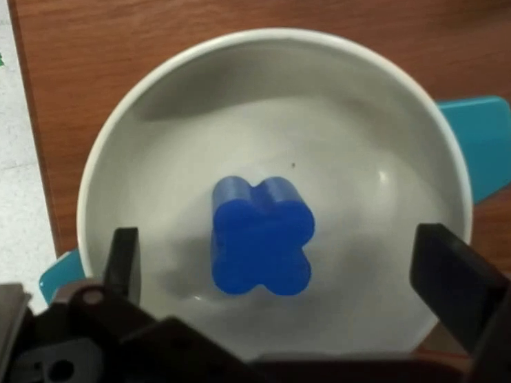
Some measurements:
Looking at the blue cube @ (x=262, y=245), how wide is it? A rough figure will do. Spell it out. four centimetres
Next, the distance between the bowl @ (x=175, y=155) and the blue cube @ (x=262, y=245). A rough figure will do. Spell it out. six centimetres
